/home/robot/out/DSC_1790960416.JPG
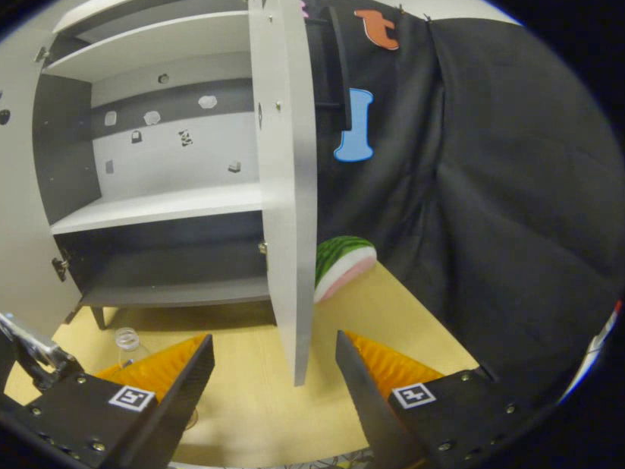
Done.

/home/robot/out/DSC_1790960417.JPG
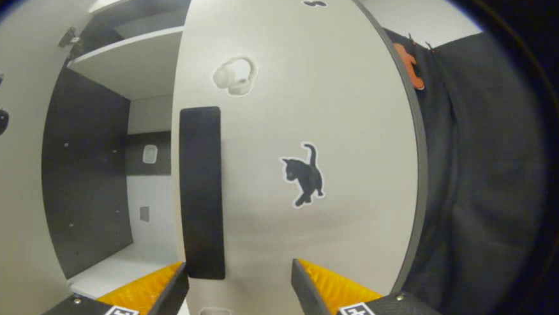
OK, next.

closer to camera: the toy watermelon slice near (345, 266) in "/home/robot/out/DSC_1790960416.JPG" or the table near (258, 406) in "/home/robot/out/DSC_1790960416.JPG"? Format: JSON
{"result": "table"}

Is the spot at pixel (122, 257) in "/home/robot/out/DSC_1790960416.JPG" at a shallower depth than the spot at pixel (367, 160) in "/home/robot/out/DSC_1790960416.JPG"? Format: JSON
{"result": true}

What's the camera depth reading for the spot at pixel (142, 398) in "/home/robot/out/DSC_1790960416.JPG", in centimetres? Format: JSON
{"result_cm": 5.1}

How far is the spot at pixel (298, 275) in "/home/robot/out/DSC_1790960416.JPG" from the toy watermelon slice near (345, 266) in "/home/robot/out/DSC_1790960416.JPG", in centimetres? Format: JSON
{"result_cm": 48.1}

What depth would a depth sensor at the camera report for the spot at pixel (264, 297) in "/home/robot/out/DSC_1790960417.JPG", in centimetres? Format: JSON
{"result_cm": 15.4}

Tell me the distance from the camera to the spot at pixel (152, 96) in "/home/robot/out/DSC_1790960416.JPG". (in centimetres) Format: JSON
{"result_cm": 45.9}

